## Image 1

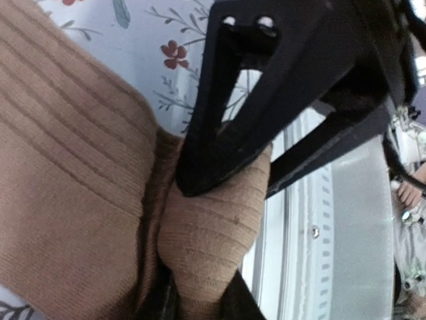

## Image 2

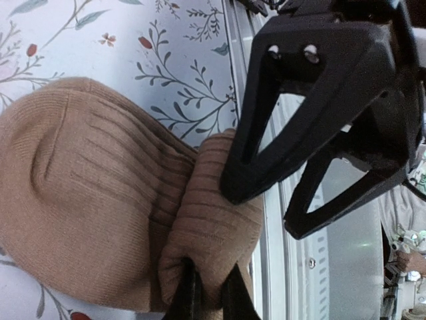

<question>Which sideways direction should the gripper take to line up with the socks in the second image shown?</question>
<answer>Left</answer>
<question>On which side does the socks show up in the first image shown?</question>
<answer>Left</answer>
